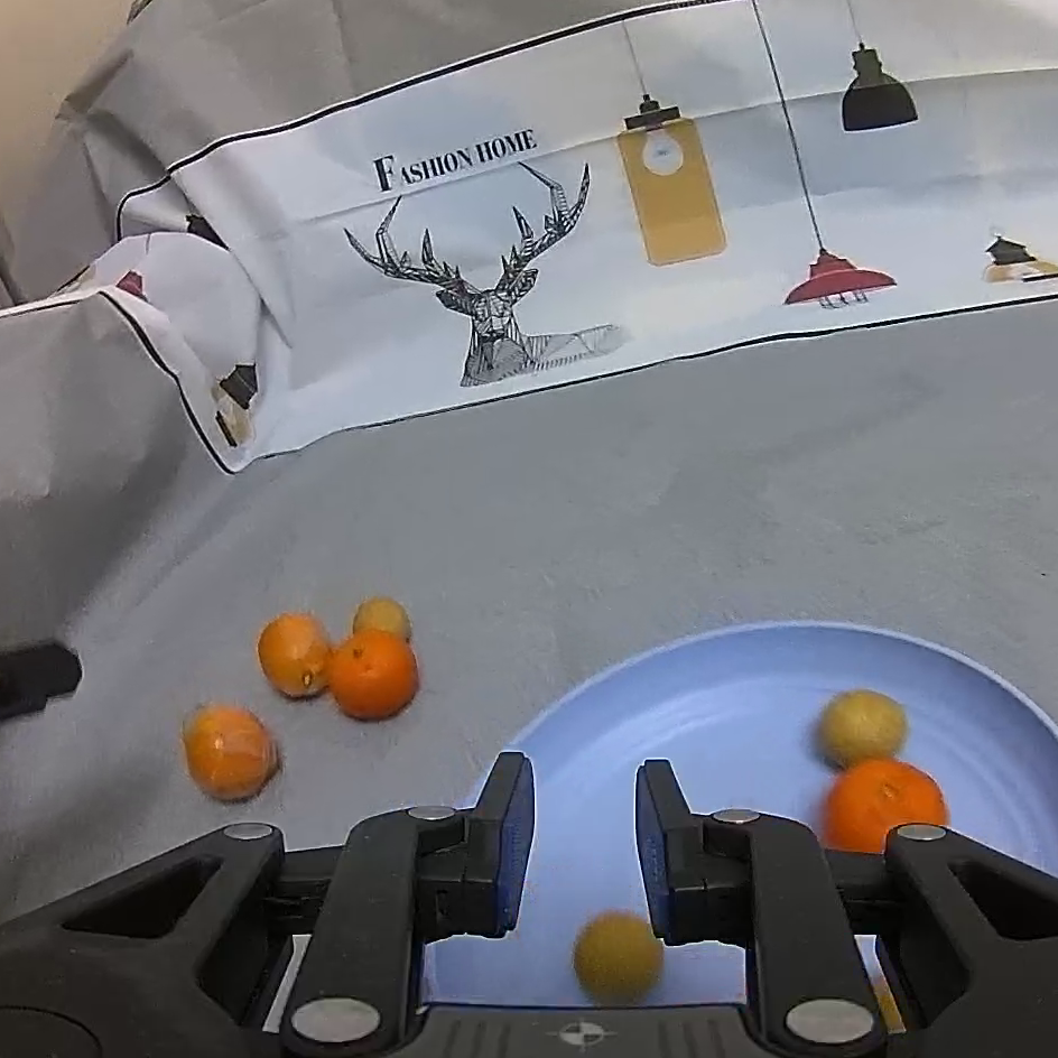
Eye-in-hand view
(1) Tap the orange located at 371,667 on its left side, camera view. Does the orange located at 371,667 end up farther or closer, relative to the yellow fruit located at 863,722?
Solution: Closer
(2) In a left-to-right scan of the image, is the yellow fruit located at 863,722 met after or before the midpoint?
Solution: After
